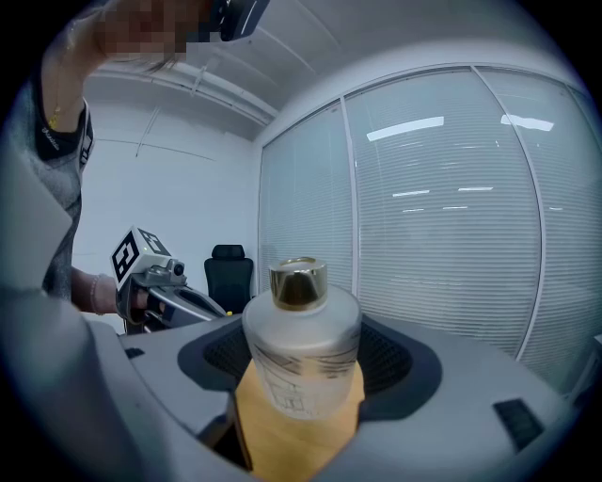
What's the z-distance of the container located at 302,354 from the camera, in cm? Return JSON. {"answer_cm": 5.5}
Judge whether pixel 216,178 lies more than 100 centimetres away from the camera. Return JSON. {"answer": true}
What's the depth to pixel 318,113, in cm? Return JSON. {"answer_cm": 100.2}
Which is nearer in depth, pixel 305,191 or pixel 340,219? Return JSON. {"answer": "pixel 340,219"}
